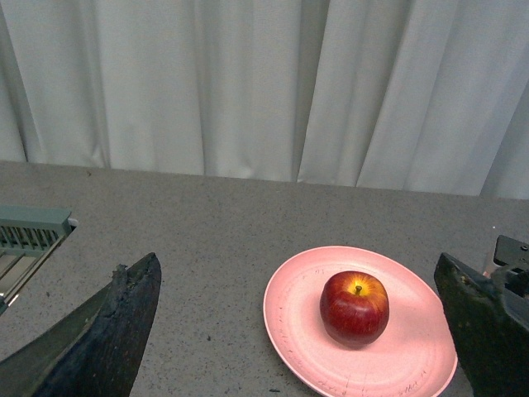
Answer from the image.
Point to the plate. [297, 332]
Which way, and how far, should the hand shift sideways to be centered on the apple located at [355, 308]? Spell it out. Right by nine centimetres.
